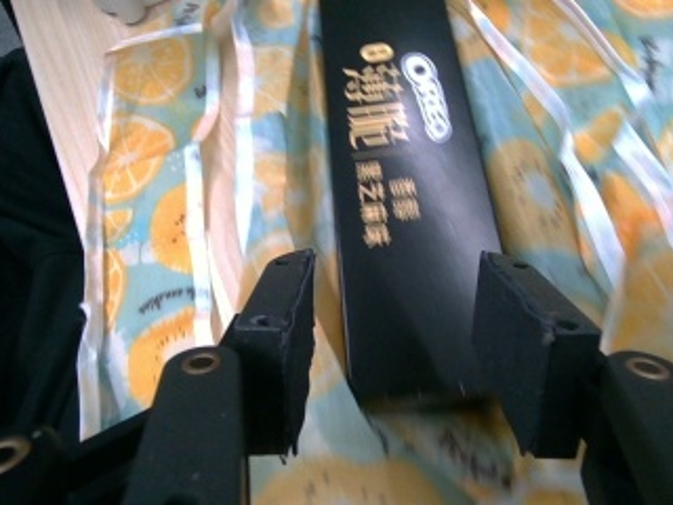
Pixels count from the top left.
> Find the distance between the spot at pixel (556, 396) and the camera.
Close to 0.071m.
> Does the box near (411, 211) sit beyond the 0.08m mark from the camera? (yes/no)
Yes
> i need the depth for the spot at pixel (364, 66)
The spot at pixel (364, 66) sits about 0.182m away.
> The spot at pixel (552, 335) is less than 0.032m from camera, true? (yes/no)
No
